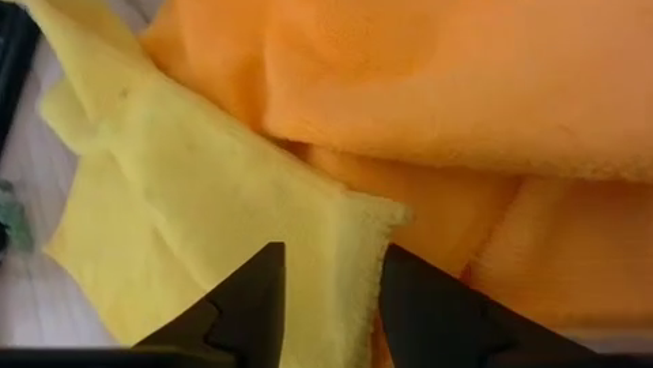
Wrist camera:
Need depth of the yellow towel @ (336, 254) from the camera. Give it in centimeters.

13.3

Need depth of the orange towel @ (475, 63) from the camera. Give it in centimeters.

11.5

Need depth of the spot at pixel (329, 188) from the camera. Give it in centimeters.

13.6

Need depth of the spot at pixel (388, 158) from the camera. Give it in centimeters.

12.7

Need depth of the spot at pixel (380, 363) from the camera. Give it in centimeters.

13.3

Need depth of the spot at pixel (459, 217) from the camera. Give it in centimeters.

12.3

